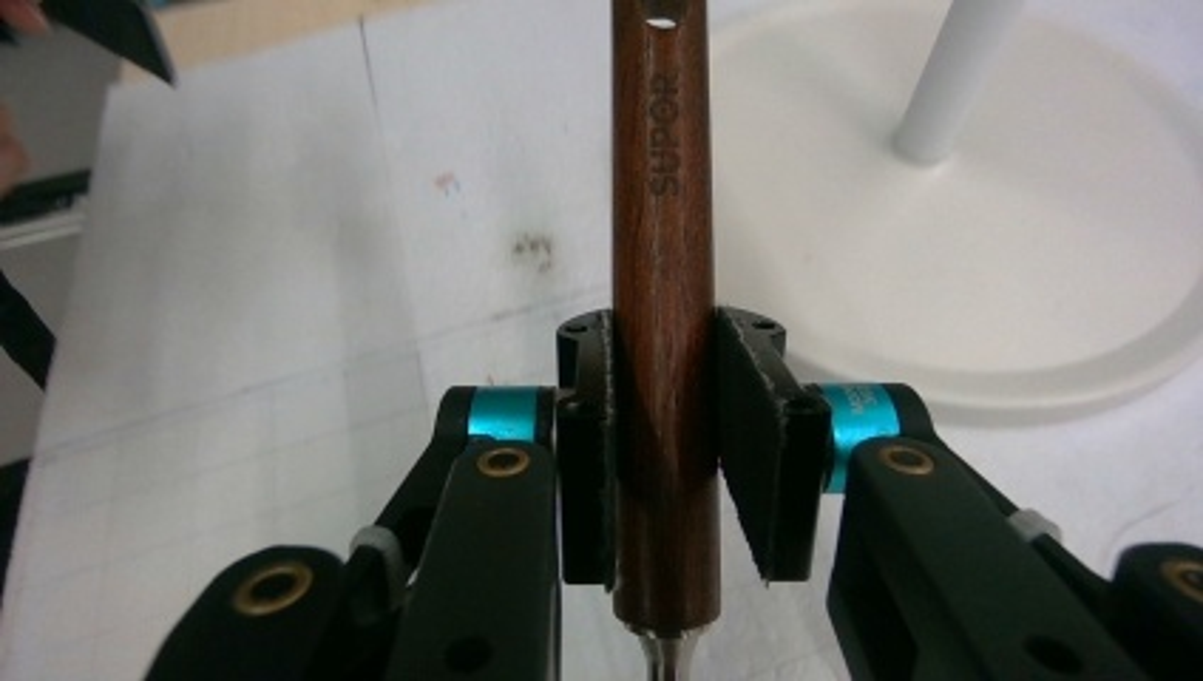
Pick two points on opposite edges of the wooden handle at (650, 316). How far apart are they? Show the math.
Physical size ≈ 1.6 cm
Opposite edges: (617, 316), (710, 316)
Apparent size = 710 - 617 = 93 px
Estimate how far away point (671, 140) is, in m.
0.103
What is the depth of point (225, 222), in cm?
23.8
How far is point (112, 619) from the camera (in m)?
0.163
